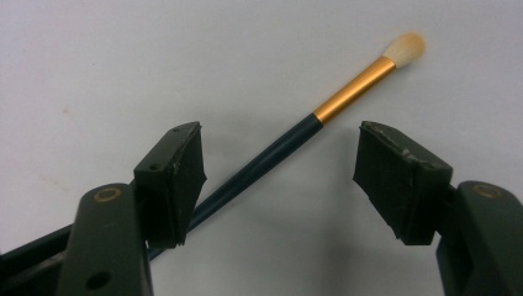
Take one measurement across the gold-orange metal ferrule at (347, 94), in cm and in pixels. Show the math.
Real size ≈ 3.5 cm
Opposite edges: (318, 119), (390, 60)
Size in pixels = √((390 − 318)² + (119 − 60)²) = 93 px
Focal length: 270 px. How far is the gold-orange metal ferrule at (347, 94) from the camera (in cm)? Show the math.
Distance = focal length × real size / size in pixels = 270 × 3.5 / 93 = 10.2 cm
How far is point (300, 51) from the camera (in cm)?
10.8
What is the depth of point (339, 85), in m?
0.108
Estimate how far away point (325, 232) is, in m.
0.115
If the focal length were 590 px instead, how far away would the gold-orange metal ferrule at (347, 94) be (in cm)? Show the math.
Distance = focal length × real size / size in pixels = 590 × 3.5 / 93 = 22.2 cm
